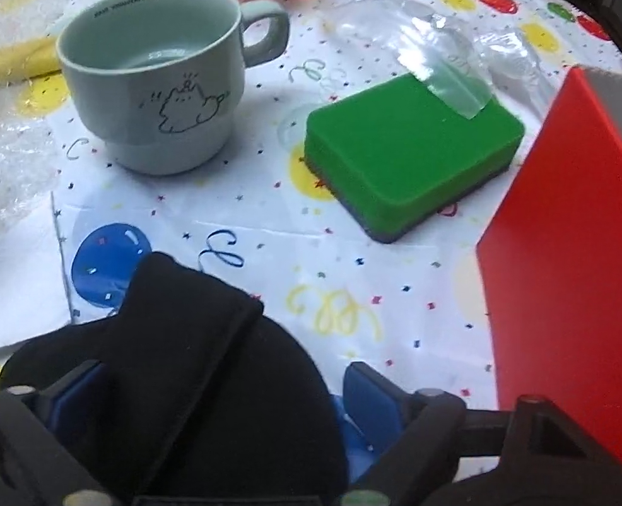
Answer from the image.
Q1. Could you estimate how far the folded black fabric pouch at (188, 371) is from the camera?
(A) 0.07 metres
(B) 0.14 metres
A1. B

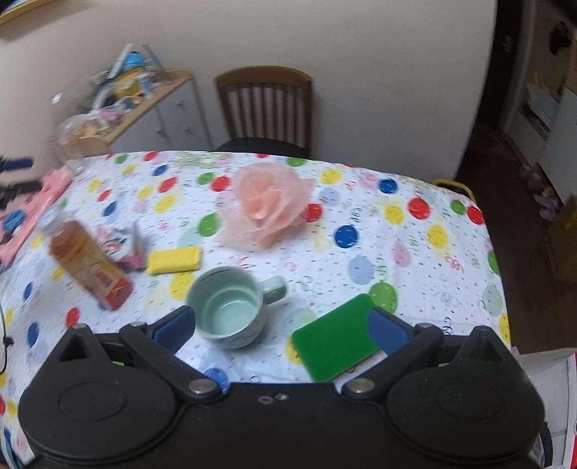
Q2. Could you estimate how far the mint mug at (227, 307) is from the camera?
(A) 0.16 metres
(B) 0.33 metres
(C) 0.69 metres
(D) 1.42 metres
A2. B

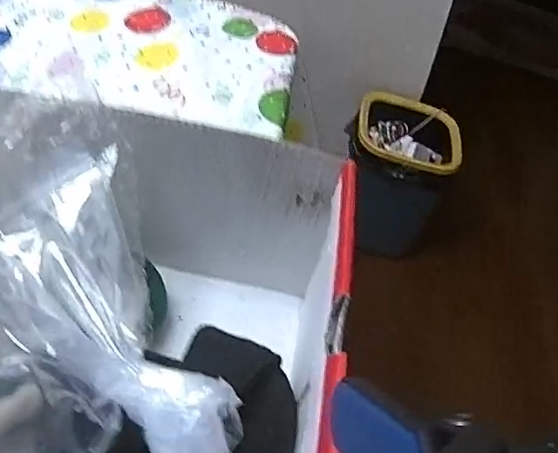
Q3. Could you estimate how far point (495, 325) is from the camera?
(A) 4.86 metres
(B) 9.00 metres
(C) 1.41 metres
(D) 2.62 metres
A3. C

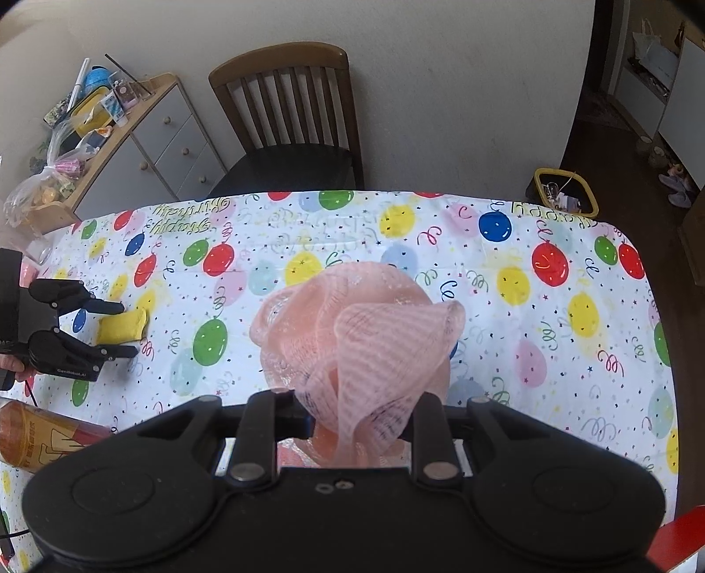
Q4. Could you estimate how far the cluttered cabinet at (145, 132) is from the camera?
(A) 3.98 metres
(B) 0.71 metres
(C) 2.23 metres
(D) 1.26 metres
A4. B

